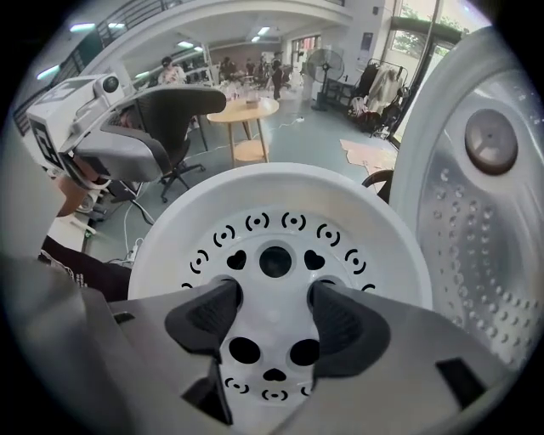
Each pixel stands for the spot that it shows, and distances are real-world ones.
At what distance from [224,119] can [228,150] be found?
1.156 meters

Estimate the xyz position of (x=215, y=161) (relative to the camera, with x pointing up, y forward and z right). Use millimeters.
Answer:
(922, 1808, -927)

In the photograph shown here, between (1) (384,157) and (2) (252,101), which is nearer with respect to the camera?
(2) (252,101)

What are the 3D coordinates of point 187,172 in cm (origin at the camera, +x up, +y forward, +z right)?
(73.6, 169.0, -133.9)

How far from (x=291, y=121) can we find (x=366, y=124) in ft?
6.369

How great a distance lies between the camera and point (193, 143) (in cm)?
210.7

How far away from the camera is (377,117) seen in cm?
202.9

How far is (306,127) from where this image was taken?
8.139 feet

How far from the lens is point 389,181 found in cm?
73.3

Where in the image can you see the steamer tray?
[277,211]

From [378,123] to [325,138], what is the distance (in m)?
1.550

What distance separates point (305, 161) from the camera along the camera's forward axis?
1.921 meters

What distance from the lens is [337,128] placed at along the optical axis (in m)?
2.512

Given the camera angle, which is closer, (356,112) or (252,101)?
(252,101)

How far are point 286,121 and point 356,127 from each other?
6.141 ft

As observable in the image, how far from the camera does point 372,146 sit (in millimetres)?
2247

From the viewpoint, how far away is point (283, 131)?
7.770ft

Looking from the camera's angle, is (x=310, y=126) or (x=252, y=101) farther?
(x=310, y=126)
